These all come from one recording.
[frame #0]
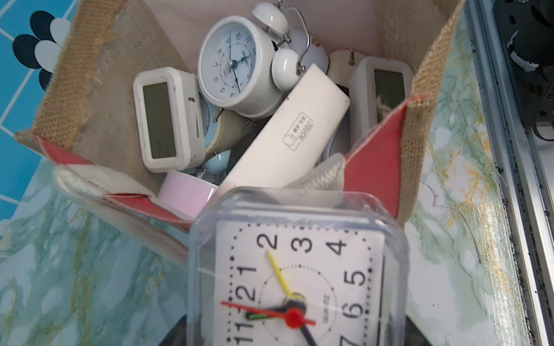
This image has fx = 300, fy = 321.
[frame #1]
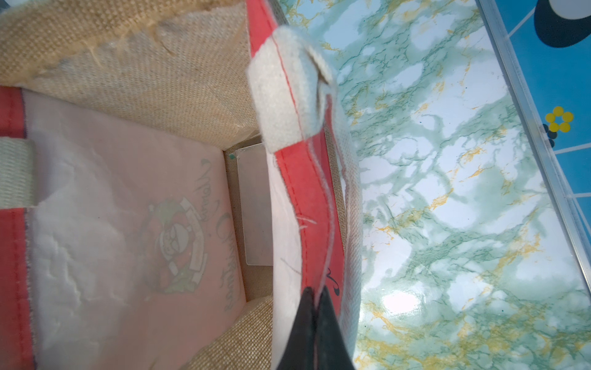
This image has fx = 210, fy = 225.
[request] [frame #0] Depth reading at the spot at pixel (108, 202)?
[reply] about 0.156 metres
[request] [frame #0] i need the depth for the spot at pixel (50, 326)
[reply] about 0.400 metres
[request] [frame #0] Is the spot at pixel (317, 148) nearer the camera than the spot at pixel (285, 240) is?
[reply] no
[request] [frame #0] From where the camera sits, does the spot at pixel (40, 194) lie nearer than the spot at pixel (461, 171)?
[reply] no
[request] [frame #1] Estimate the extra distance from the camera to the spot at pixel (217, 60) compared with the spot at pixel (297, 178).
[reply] about 0.043 metres
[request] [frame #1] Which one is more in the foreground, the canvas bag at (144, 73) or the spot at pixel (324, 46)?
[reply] the canvas bag at (144, 73)
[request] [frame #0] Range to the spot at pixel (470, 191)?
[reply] about 0.326 metres
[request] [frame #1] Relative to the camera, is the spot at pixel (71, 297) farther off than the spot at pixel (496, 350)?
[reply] no
